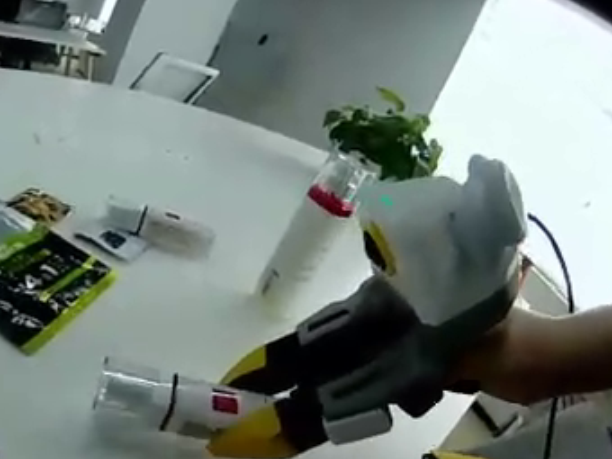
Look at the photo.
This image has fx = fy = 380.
Question: Which is farther out, the red collar near (x=328, y=200) or the potted plant near (x=386, y=135)?
Answer: Looks like the potted plant.

Question: which is deeper the spot at (x=256, y=269) or the smaller white tube near (x=157, y=224)
Answer: That would be the spot at (x=256, y=269).

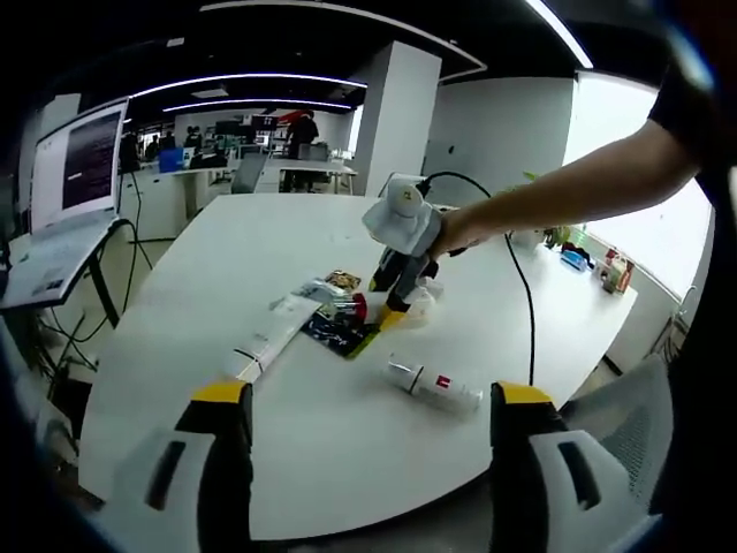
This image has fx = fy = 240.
Question: Which is farther out, the small white bottle near (x=434, y=386) or the spot at (x=514, y=165)?
Answer: Looks like the spot at (x=514, y=165).

Question: which is deeper the table near (x=173, y=345) or the spot at (x=460, y=128)
Answer: That would be the spot at (x=460, y=128).

